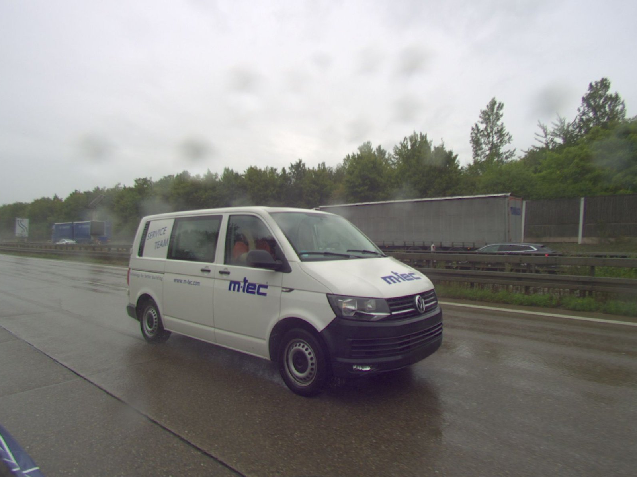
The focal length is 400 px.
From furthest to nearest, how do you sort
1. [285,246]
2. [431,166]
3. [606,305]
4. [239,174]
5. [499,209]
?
1. [239,174]
2. [431,166]
3. [499,209]
4. [606,305]
5. [285,246]

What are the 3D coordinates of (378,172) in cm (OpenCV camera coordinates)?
(676, -731, 4545)

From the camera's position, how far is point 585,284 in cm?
874

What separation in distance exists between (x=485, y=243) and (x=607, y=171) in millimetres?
15608

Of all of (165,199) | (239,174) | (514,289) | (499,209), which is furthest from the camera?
(165,199)

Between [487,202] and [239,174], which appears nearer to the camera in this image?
[487,202]

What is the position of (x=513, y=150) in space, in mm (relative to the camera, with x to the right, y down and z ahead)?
(23978, -10569, 49275)

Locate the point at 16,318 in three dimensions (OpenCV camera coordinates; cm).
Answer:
(-592, 152, 771)

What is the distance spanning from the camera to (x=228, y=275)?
14.8 feet

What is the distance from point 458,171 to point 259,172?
27.9m

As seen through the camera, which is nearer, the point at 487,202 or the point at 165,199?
the point at 487,202

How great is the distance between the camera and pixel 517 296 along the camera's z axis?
31.0ft

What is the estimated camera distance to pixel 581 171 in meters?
31.7

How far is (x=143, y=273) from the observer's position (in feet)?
18.8

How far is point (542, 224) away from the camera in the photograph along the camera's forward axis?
67.6ft

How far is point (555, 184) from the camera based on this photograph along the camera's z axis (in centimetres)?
3143

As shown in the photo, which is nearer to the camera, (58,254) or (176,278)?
(176,278)

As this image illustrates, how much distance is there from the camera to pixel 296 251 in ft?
16.2

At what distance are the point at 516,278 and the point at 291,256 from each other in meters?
6.92

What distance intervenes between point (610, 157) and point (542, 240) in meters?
20.9

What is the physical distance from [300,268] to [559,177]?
3863cm

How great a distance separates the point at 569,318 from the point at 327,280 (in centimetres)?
677

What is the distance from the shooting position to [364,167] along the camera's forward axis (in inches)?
1728
